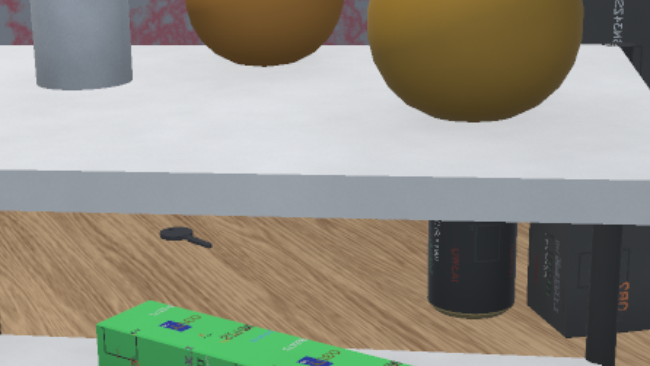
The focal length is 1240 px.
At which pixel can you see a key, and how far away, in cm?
(182,235), 90.5 cm

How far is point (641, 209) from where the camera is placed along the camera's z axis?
369mm

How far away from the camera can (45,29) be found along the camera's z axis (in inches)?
20.33

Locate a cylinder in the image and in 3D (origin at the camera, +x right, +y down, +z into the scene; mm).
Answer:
[80, 35], at (-102, -62, 514)

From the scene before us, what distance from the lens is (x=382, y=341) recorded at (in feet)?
2.34

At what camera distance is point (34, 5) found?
1.702ft

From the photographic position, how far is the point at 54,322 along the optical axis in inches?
29.36
